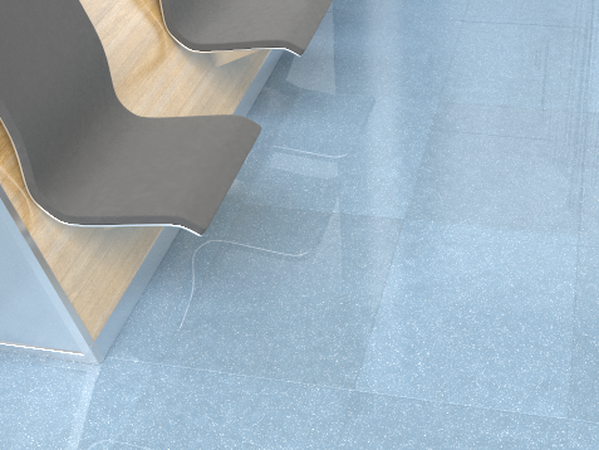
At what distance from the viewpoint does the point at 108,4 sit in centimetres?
313

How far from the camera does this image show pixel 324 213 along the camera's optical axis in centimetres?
328

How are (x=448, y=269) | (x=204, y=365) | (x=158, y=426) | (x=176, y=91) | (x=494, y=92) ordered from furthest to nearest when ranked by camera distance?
(x=494, y=92), (x=176, y=91), (x=448, y=269), (x=204, y=365), (x=158, y=426)

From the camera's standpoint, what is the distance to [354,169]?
137 inches

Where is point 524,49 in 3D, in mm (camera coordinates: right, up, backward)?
(835, 651, -4128)

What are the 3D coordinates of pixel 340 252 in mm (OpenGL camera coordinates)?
(116, -75, -3114)

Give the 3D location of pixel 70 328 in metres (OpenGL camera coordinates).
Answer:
(-0.56, -0.25, -2.72)

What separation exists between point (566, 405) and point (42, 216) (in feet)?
4.29

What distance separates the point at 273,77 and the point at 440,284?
53.4 inches

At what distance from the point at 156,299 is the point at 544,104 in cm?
157

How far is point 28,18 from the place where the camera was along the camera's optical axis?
2.65 meters

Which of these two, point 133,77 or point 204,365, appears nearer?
point 204,365

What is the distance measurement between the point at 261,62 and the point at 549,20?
3.85ft

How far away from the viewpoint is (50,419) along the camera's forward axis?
2.61 meters

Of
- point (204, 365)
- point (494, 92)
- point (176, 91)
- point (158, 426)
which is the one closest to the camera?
point (158, 426)

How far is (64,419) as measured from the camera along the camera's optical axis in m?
2.61

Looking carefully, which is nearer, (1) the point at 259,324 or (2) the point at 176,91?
(1) the point at 259,324

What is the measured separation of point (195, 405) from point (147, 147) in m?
0.68

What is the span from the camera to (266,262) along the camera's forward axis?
3.09m

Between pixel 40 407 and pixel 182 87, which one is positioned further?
pixel 182 87

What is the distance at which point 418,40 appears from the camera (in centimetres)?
423

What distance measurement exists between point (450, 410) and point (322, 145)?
127cm

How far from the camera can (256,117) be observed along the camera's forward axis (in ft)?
12.4
